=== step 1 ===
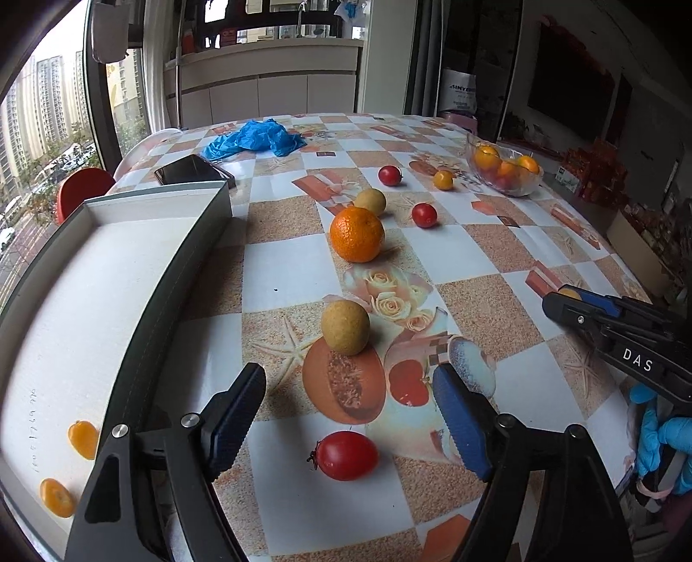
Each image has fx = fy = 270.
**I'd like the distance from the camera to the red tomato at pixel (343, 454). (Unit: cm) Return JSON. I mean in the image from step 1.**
{"value_cm": 8.8}

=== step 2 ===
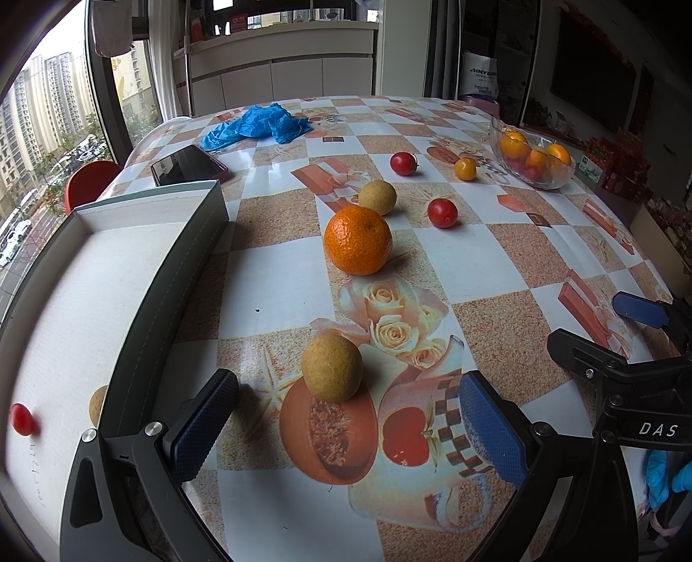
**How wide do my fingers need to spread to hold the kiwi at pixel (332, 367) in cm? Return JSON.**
{"value_cm": 2.7}

